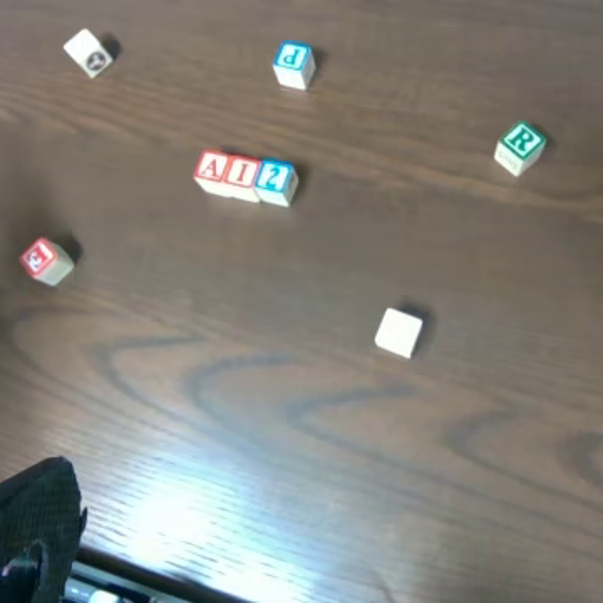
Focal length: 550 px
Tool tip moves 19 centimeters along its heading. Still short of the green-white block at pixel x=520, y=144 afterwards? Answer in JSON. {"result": true}
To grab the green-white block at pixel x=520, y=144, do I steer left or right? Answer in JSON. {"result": "right"}
